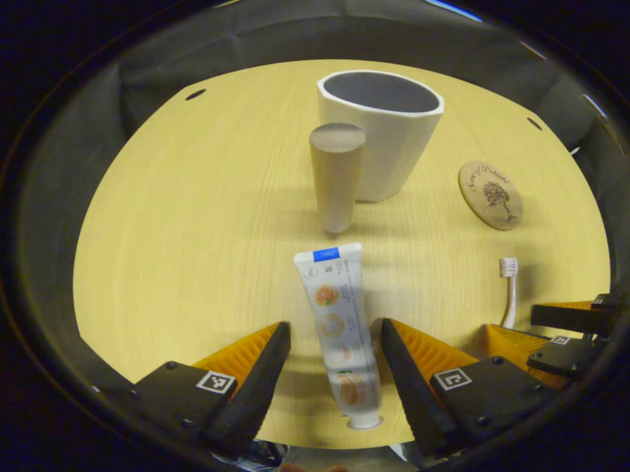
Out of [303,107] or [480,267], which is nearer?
[480,267]

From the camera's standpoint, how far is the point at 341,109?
0.296ft

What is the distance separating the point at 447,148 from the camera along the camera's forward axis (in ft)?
0.64

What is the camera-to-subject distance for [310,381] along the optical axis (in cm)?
12.7

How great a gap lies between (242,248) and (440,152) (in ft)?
0.78

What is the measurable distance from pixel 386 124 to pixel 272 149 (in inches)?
6.44

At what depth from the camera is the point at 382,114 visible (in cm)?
8.2

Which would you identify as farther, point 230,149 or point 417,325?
point 230,149

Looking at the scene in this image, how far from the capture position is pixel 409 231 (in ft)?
0.53

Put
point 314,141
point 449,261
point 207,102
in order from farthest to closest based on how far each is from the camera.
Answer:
point 207,102 → point 449,261 → point 314,141

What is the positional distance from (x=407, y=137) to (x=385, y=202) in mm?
82

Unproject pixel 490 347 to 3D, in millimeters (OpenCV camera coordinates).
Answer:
(138, 102, 99)

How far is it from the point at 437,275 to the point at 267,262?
13.8 centimetres

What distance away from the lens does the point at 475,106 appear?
245 millimetres

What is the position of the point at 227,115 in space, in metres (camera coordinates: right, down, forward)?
(-0.153, -0.229, 0.277)

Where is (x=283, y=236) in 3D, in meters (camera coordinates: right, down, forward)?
(-0.027, 0.000, 0.174)

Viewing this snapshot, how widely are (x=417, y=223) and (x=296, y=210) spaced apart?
0.10 m

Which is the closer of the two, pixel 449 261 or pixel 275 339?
pixel 275 339

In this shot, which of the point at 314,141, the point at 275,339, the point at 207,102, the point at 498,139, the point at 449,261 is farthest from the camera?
the point at 207,102

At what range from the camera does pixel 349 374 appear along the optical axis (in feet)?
0.38

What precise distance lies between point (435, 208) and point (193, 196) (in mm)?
253

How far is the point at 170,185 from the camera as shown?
225 millimetres

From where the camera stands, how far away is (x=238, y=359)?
0.09 metres
